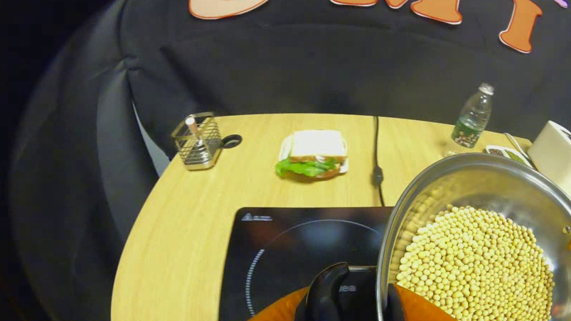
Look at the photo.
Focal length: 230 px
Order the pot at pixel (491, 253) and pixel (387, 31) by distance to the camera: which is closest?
Looks like the pot at pixel (491, 253).

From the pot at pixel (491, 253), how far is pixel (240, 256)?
About 25.0 centimetres apart.

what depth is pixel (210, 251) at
Roughly 25.8 centimetres.

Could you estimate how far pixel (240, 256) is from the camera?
It's about 21.1 centimetres away.

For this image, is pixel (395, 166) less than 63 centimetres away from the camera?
Yes

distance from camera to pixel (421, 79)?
It's about 49.5 centimetres away.

